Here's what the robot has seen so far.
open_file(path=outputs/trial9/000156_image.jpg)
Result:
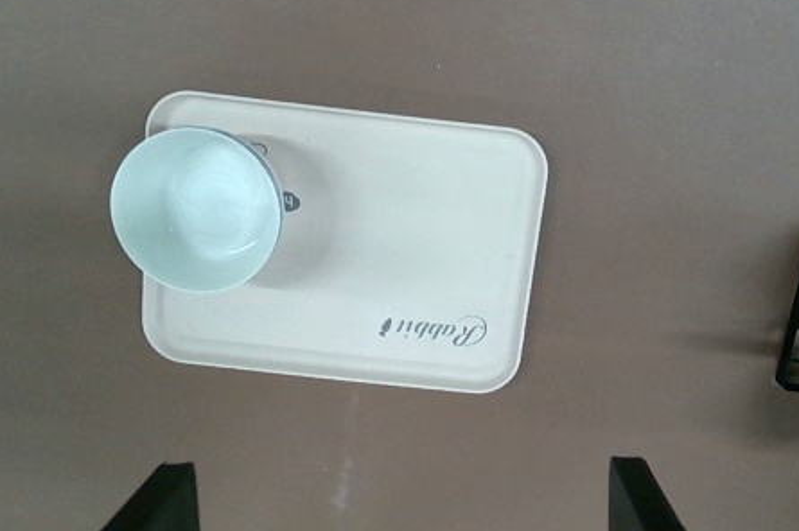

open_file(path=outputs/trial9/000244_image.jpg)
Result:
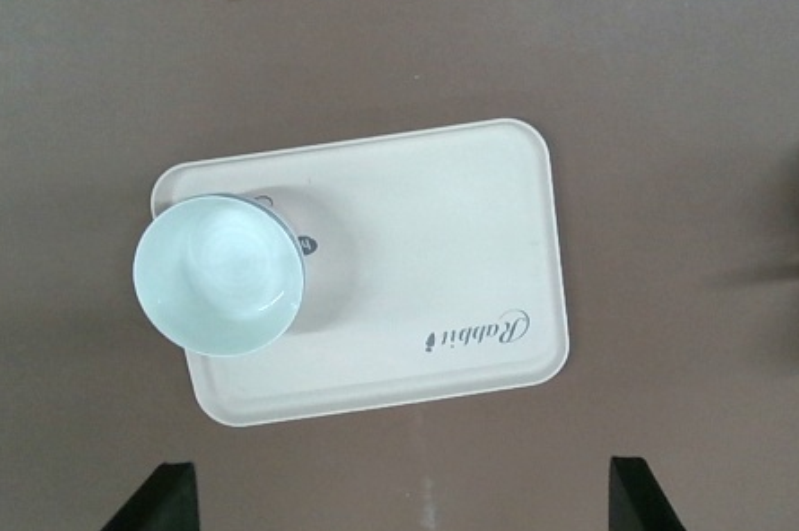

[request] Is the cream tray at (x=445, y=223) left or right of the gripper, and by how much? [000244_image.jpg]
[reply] Right by 6mm.
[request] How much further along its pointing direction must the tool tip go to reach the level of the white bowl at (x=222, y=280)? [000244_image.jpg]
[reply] 367mm.
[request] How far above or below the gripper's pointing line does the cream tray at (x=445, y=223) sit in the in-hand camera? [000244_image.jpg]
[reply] Up by 18mm.
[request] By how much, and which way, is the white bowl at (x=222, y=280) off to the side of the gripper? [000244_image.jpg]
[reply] Left by 166mm.
